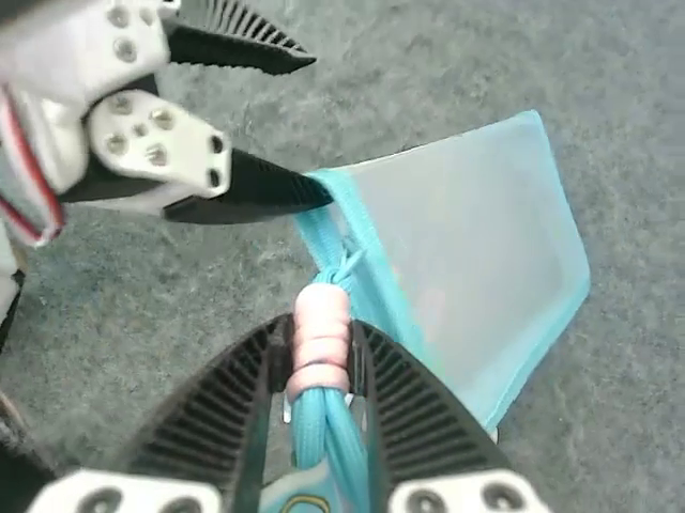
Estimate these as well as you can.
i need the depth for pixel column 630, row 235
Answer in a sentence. The camera is 34.9 centimetres from pixel column 630, row 235.
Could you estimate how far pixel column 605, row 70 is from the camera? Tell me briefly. 36.4 centimetres from the camera.
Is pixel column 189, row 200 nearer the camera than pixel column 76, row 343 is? Yep.
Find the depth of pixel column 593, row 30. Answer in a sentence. It's about 36.7 centimetres away.
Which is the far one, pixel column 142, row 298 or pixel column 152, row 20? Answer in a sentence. That's pixel column 142, row 298.
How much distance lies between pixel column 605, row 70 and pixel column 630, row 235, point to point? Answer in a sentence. That's roughly 12.7 centimetres.
